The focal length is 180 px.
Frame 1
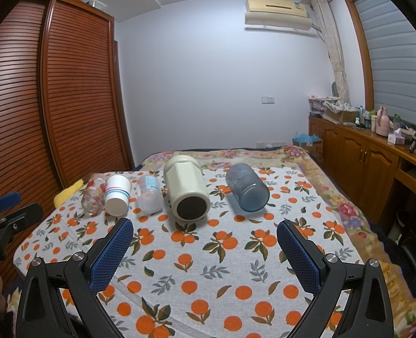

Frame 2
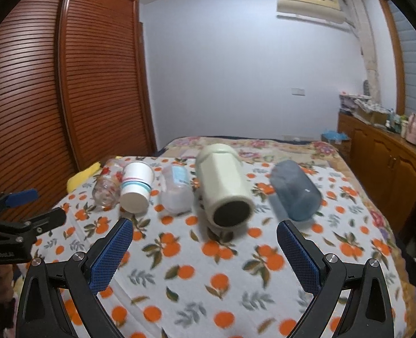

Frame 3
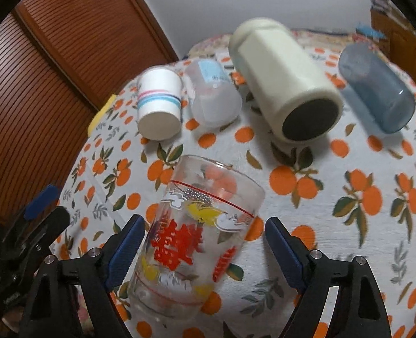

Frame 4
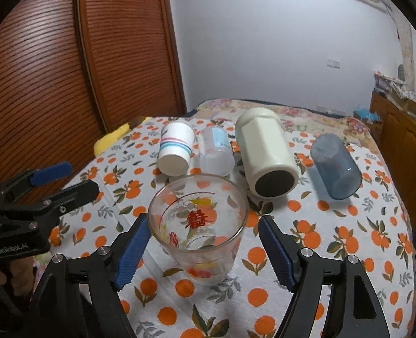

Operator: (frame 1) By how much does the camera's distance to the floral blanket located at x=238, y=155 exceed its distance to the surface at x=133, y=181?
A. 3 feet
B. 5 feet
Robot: A
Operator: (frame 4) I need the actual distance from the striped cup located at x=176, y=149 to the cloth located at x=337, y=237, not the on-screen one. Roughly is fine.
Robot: 1 foot
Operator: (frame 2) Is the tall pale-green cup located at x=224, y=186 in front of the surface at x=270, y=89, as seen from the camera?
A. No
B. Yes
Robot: B
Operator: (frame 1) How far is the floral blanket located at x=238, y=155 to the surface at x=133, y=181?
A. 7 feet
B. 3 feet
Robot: B
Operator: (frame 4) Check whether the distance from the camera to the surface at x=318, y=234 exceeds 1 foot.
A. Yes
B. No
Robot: B
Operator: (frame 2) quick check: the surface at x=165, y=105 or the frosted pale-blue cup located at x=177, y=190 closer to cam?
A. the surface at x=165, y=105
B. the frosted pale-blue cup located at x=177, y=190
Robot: B
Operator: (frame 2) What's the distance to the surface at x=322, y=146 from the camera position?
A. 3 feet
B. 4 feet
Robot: B
